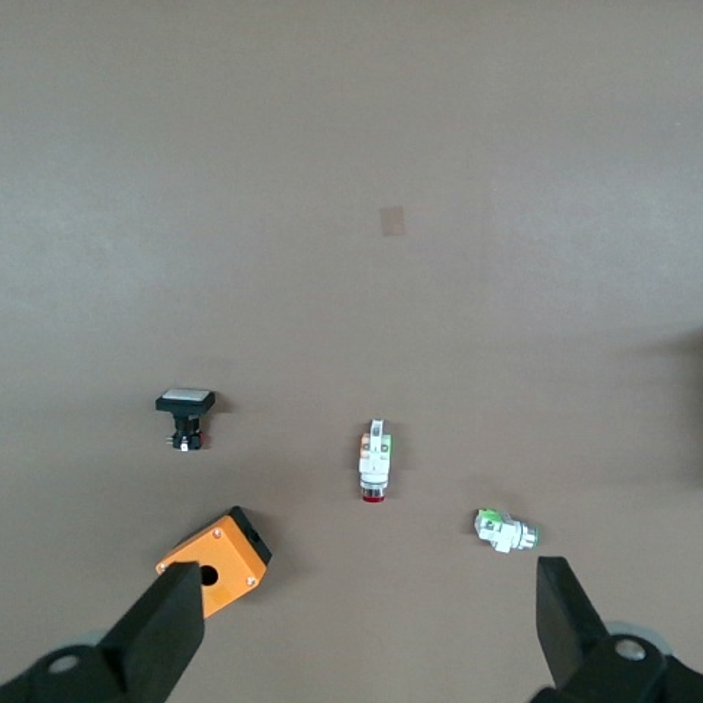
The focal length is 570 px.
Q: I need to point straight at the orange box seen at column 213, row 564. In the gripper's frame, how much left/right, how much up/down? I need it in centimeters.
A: Go 18.1cm left and 17.3cm down.
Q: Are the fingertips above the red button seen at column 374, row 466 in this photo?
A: No.
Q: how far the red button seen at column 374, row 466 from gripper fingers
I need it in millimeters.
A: I'd put it at 415mm.
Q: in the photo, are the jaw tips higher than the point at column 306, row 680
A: Yes.
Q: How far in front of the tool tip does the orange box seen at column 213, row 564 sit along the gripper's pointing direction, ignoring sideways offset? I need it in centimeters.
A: That'd be 37.3cm.
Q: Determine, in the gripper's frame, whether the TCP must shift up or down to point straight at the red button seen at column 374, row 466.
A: Go down.
